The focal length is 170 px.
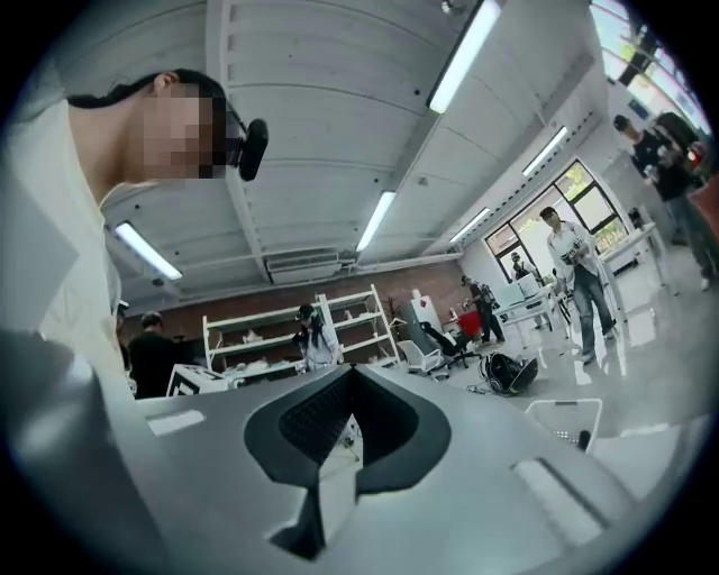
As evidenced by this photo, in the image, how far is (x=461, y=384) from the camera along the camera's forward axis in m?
1.94

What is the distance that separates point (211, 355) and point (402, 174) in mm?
3753

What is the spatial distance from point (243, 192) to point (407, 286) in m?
3.94

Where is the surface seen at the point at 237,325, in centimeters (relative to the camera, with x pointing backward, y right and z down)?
(-250.5, -200.6, 72.4)

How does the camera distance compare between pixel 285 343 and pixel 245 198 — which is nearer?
pixel 245 198

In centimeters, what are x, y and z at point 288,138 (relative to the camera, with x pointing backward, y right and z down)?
(-125.7, -63.9, -135.1)

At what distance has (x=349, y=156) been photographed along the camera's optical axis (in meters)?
1.65

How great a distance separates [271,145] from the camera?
4.120 ft

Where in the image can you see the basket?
(557, 418)

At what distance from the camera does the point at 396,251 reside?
4292 mm

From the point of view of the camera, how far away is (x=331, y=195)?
6.961 ft

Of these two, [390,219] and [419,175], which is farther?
[390,219]

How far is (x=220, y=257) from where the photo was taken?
2397 millimetres

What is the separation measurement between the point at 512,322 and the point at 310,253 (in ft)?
11.27

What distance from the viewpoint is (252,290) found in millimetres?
3139

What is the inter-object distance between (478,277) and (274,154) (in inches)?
228.33

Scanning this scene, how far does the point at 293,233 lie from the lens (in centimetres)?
256.1

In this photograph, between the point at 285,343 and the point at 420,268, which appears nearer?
the point at 285,343
